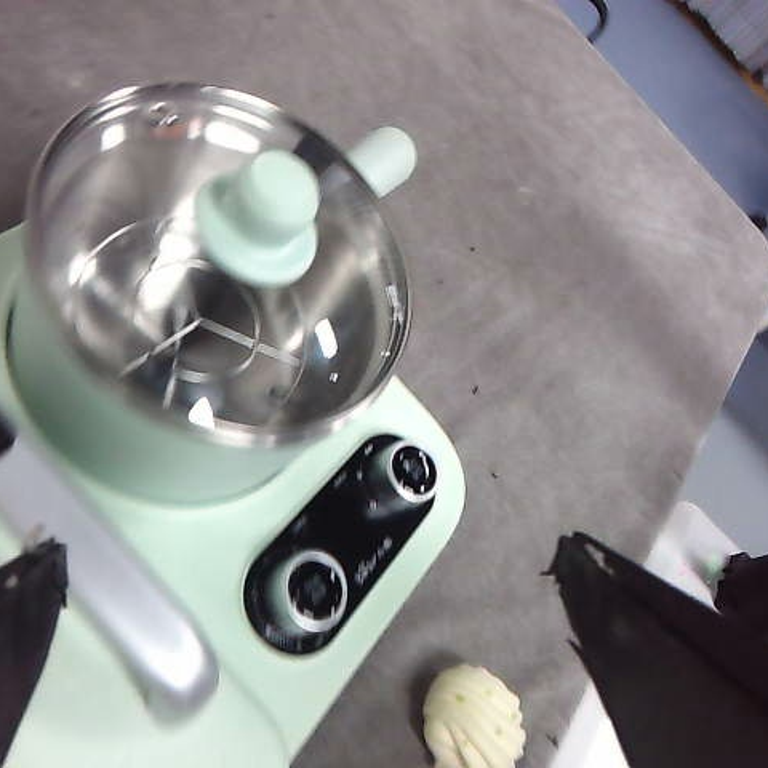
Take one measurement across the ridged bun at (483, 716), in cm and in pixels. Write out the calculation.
Real size ≈ 5.3 cm
Edges: (423, 716), (522, 716)
Apparent size = 522 - 423 = 99 px
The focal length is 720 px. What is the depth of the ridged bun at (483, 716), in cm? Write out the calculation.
Distance from the camera = focal length · real size / apparent size = 720 · 5.3 / 99 = 38.5 cm
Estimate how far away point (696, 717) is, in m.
0.085
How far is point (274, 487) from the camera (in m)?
0.352
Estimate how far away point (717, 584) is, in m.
0.539
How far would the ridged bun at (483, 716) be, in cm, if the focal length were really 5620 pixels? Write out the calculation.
Distance from the camera = focal length · real size / apparent size = 5620 · 5.3 / 99 = 300.9 cm
